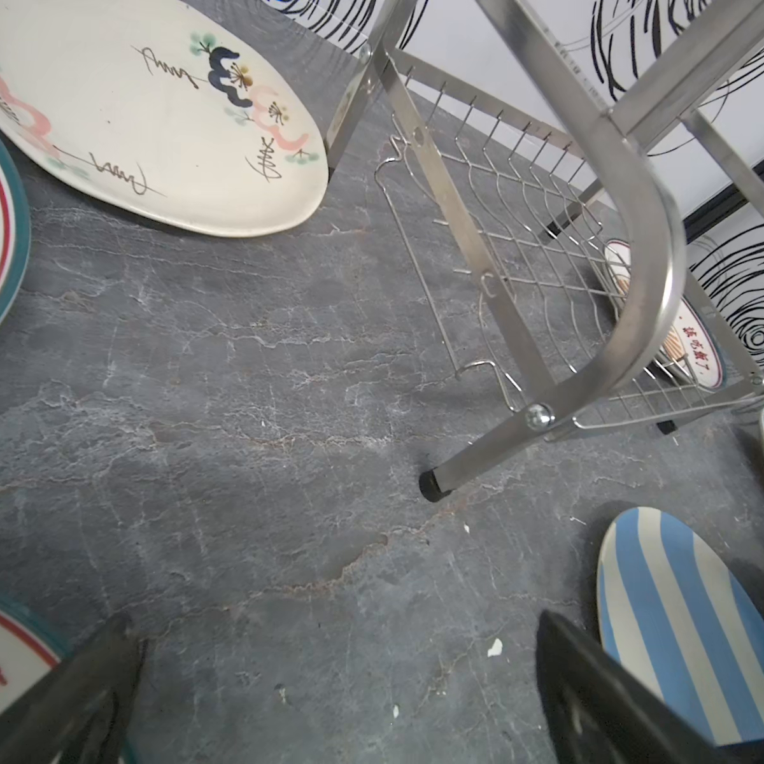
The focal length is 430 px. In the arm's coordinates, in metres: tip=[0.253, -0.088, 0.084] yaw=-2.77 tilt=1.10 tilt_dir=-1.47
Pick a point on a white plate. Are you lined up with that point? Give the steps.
White plate: pixel (142, 104)
Going straight down, the gripper lands at: (230, 653)
Offset right in the picture ≈ -0.089 m
Offset up in the picture ≈ 0.262 m
Picture right, in the arm's axes = (cos(yaw), sin(yaw)) = (cos(-2.77), sin(-2.77)) = (-0.932, -0.363)
Picture up, in the arm's axes = (-sin(yaw), cos(yaw)) = (0.363, -0.932)
Move = offset right × picture right + offset up × picture up = -0.089 × (-0.932, -0.363) + 0.262 × (0.363, -0.932) = (0.178, -0.212) m
New position = tip + move = (0.253, -0.088) + (0.178, -0.212) = (0.431, -0.300) m
Length of the move = √(0.178² + (-0.212)²) = 0.277 m
Lined up (within 0.02 m)? 0.277 ≥ 0.02, so no
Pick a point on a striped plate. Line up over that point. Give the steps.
Striped plate: pixel (681, 624)
Going straight down, the gripper lands at: (230, 653)
Offset right in the picture ≈ 0.307 m
Offset up in the picture ≈ 0.018 m
Picture right, in the arm's axes = (cos(yaw), sin(yaw)) = (cos(-2.77), sin(-2.77)) = (-0.932, -0.363)
Picture up, in the arm's axes = (-sin(yaw), cos(yaw)) = (0.363, -0.932)
Move = offset right × picture right + offset up × picture up = 0.307 × (-0.932, -0.363) + 0.018 × (0.363, -0.932) = (-0.280, -0.128) m
New position = tip + move = (0.253, -0.088) + (-0.280, -0.128) = (-0.027, -0.216) m
Length of the move = √((-0.280)² + (-0.128)²) = 0.308 m
Lined up before moving (within 0.02 m)? 0.308 ≥ 0.02, so no
